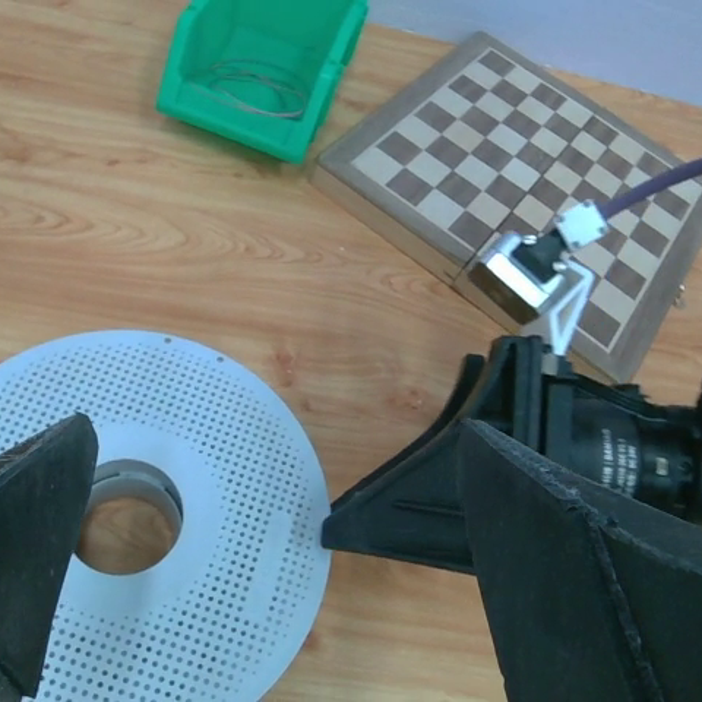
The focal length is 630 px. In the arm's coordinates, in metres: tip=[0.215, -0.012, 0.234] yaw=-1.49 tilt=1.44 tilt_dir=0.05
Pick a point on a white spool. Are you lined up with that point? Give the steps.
White spool: at (187, 629)
Spot straight below the gripper: (207, 579)
Offset right in the image ≈ -0.007 m
Offset up in the image ≈ -0.022 m
Image right, in the arm's axes = (cos(yaw), sin(yaw)) = (cos(-1.49), sin(-1.49)) = (0.081, -0.997)
Image up, in the arm's axes = (-sin(yaw), cos(yaw)) = (0.997, 0.081)
Move = offset right * image right + offset up * image up = -0.007 * (0.081, -0.997) + (-0.022) * (0.997, 0.081) = (-0.023, 0.005) m
New position = tip + move = (0.215, -0.012) + (-0.023, 0.005) = (0.192, -0.007) m
Length of the move = sqrt((-0.023)^2 + 0.005^2) = 0.024 m
Lined up (within 0.02 m)? 0.024 >= 0.02, so no
